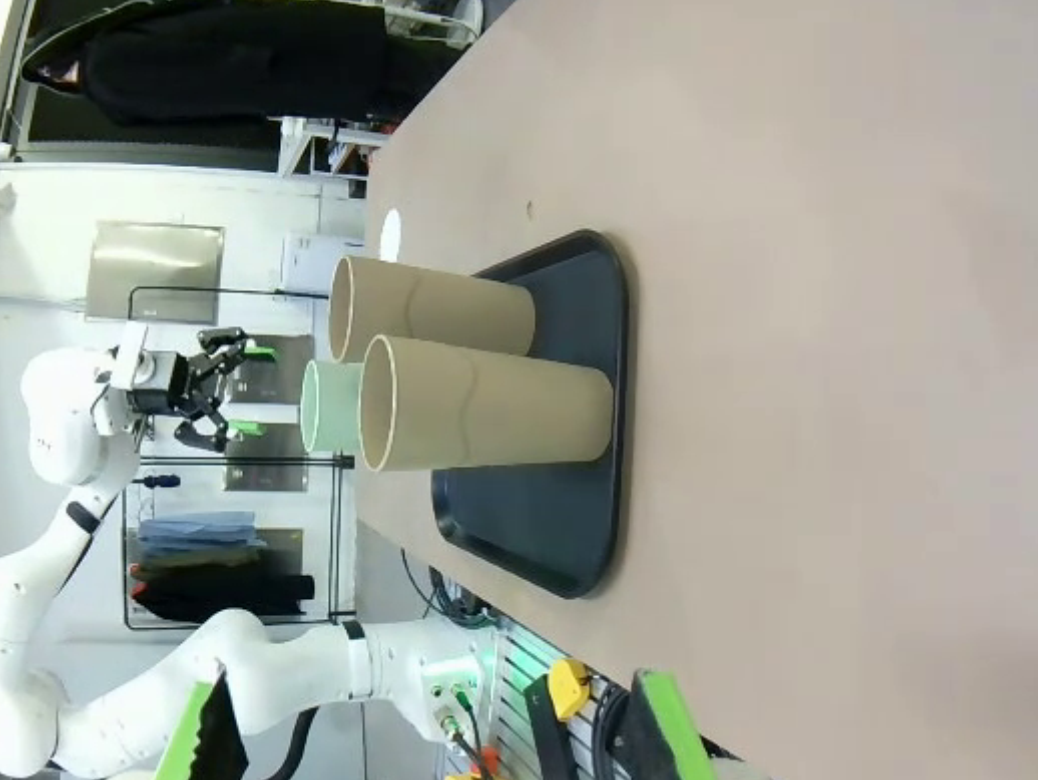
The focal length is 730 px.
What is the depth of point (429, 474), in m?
0.824
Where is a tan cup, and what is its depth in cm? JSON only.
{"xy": [379, 295], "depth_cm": 55.1}
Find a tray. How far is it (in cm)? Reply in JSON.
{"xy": [544, 522], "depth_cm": 56.8}
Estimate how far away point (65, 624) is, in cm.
404.9
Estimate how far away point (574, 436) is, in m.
0.470
